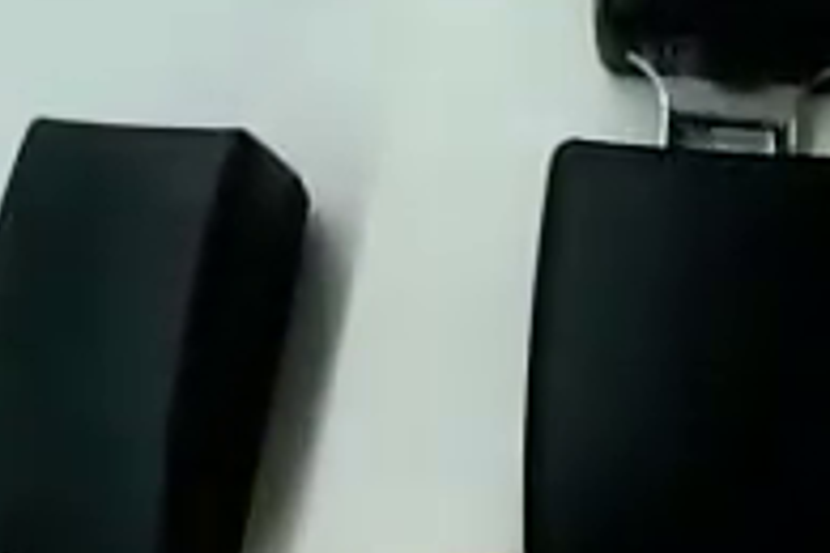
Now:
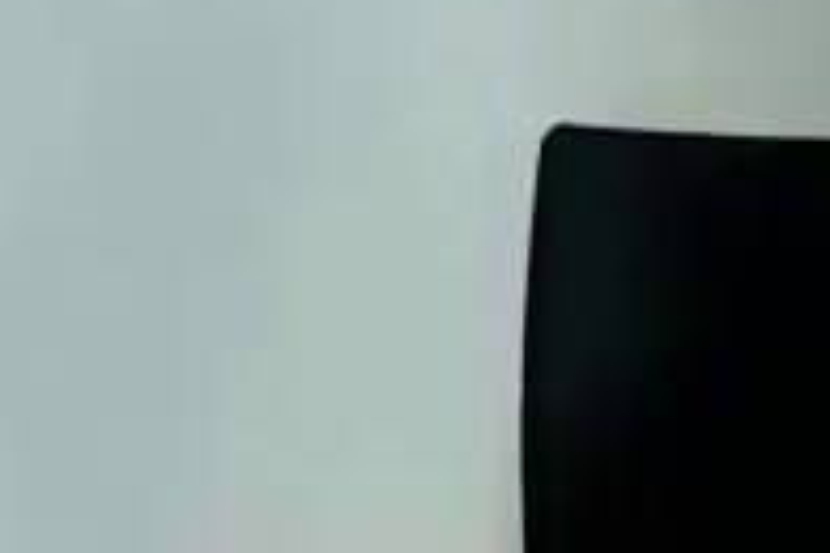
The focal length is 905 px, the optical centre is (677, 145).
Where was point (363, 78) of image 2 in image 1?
[13, 88]
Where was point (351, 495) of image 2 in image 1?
out of view
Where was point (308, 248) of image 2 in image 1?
out of view
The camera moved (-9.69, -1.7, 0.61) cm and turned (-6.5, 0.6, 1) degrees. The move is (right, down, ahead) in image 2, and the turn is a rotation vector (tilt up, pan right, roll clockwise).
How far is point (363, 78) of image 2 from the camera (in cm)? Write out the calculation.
Match in image 1: (13, 88)
Lens distortion: too large to triangulate
Estimated depth ≈ 15.4 cm
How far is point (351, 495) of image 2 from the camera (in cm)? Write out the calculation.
Match in image 1: out of view, so can't triangulate
Estimated depth ≈ 12.9 cm
